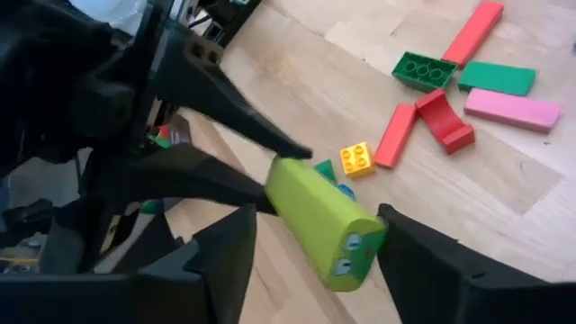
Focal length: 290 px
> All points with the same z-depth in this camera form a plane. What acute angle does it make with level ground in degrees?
39
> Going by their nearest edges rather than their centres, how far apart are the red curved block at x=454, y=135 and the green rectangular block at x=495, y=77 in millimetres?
18
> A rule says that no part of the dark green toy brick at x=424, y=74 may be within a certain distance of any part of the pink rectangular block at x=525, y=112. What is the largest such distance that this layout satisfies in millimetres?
29
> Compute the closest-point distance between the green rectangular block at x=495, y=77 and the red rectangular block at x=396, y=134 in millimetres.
47
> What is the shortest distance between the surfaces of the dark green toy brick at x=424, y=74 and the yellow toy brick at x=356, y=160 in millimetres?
82
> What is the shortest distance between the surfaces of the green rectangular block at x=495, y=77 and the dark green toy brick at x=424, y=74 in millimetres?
9
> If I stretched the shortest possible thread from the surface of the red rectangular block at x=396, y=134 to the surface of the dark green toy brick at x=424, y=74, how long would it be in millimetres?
19
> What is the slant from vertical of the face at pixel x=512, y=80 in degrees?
86
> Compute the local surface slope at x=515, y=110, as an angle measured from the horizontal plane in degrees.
2
